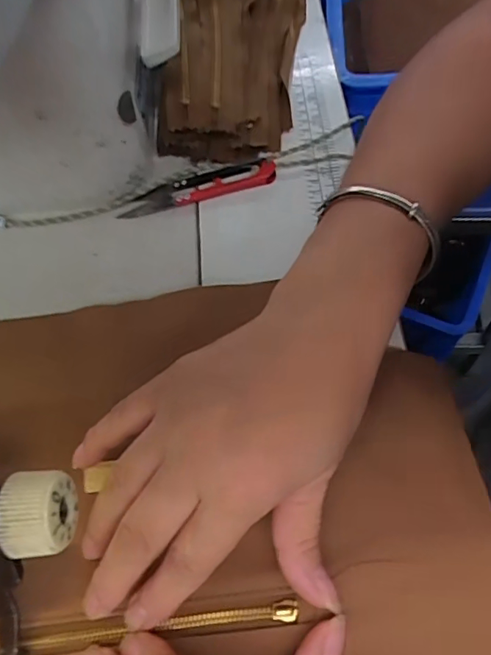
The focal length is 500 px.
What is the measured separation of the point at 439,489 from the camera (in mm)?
232

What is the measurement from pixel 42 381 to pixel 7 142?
143mm

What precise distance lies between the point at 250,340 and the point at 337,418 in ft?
0.17

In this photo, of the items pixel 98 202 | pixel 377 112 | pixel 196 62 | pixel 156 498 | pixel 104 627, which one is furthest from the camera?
pixel 196 62

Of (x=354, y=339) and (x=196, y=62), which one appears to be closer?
(x=354, y=339)

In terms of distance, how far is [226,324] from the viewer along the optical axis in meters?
0.28

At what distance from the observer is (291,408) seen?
0.19 metres

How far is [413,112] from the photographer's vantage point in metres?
0.26

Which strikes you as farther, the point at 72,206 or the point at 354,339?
the point at 72,206

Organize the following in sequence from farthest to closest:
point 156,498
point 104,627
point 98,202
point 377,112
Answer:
point 98,202
point 377,112
point 104,627
point 156,498

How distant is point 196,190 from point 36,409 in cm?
17.2

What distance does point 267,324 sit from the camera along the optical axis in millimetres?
220

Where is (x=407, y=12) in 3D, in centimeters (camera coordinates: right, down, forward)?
(23.2, -44.5, 73.9)

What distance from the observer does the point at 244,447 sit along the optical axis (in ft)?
0.61

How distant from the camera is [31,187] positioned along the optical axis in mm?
334

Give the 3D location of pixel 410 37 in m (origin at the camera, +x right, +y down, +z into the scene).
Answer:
(0.250, -0.435, 0.783)

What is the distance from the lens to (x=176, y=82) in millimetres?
360

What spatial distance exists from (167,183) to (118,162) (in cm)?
3.4

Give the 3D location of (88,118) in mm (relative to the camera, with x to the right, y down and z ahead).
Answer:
(-88, -117, 299)

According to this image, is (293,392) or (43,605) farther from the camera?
(43,605)

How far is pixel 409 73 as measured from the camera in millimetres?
277

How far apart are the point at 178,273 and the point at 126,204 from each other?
6.9 centimetres

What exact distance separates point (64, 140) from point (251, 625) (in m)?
0.28
